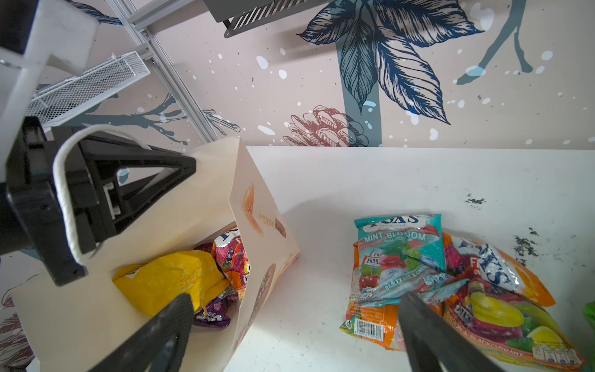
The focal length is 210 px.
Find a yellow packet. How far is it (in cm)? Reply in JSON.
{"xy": [149, 283], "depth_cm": 26.6}
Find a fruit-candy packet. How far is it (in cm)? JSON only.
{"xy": [500, 322], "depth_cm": 22.1}
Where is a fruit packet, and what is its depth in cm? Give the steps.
Location: (399, 248)
Edge pixels: (358, 263), (444, 257)
Size in the image = sqrt((444 - 358)**2 + (263 - 257)**2) = 86 px
Real size ~ 11.6 cm
Distance from the camera = focal length * real size / size in the image = 210 * 11.6 / 86 = 28.3 cm
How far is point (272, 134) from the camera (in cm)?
70.3
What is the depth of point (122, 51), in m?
0.589
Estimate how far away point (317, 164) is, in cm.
57.9
